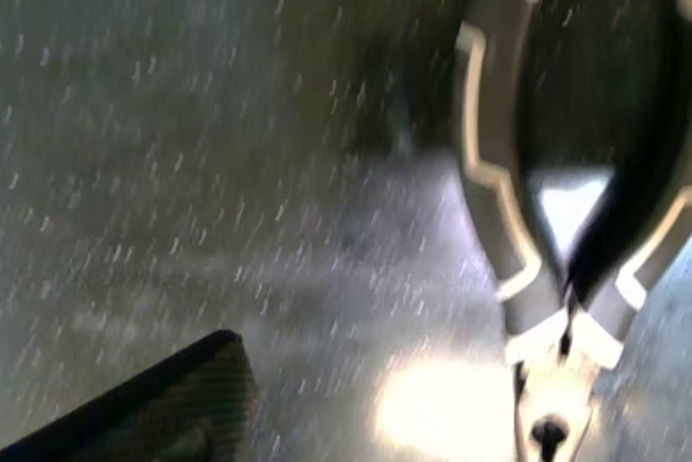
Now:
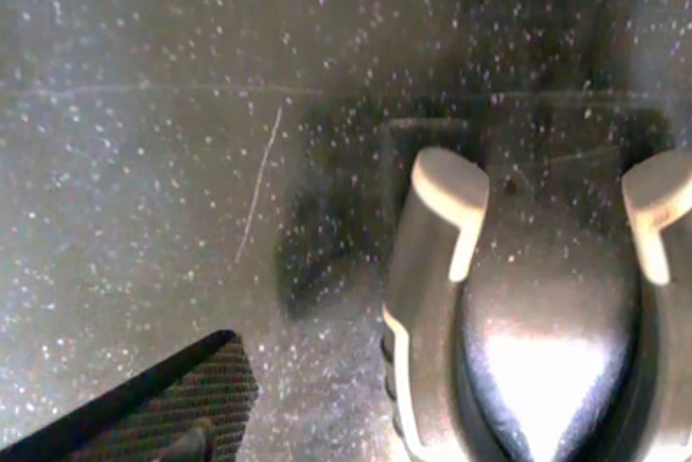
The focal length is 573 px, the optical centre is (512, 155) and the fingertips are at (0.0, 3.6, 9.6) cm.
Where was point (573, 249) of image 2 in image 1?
[622, 15]
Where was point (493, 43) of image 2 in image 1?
out of view
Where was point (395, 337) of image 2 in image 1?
[470, 51]
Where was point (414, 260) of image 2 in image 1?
out of view
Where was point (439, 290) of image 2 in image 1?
[518, 4]
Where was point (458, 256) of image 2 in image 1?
out of view
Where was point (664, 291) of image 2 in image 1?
out of view
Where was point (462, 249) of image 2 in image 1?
out of view
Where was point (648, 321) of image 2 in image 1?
[684, 80]
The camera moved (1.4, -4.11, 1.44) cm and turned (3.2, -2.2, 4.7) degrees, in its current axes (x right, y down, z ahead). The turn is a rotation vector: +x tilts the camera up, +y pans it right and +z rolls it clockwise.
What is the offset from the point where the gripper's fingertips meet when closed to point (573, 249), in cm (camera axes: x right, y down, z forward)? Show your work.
Match in image 1: (622, 15)
Lens distortion: small
With the camera's turn undone = (622, 15) rotated by (-3.2, 2.2, -4.7) degrees = (633, 38)
Parallax in y = 38 - 249 = -211 px
Pixels from centre = 38 - 155 = -117 px
Depth = (focal length * move down - pixels from centre * move ahead) / parallax = (573 * (-4.11) - (-117) * 1.44) / (-211) = (-2355.03 - (-168.48)) / (-211) = -2186.55 / (-211) = 10.4 cm
Right of the camera = (x - centre x) * depth / focal length = (573 - 512) * 10.4 / 573 = 1.1 cm
Down from the camera = (y - centre y) * depth / focal length = (249 - 155) * 10.4 / 573 = 1.7 cm
Offset = (right, down, depth) - fingertips = (1.1, 1.7, 10.4) - (0.0, 3.6, 9.6) = (1.1, -1.9, 0.8) cm
Would closing now pinch that exact spot? no
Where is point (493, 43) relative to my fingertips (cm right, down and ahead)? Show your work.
Match in image 1: out of view, so can't triangulate
Depth ≈ 8.9 cm
Right of the camera = (x - centre x) * depth / focal length = (493 - 512) * 8.9 / 573 = -0.3 cm
Down from the camera = (y - centre y) * depth / focal length = (43 - 155) * 8.9 / 573 = -1.7 cm
Offset = (right, down, depth) - fingertips = (-0.3, -1.7, 8.9) - (0.0, 3.6, 9.6) = (-0.3, -5.3, -0.7) cm
Would closing now pinch that exact spot? no
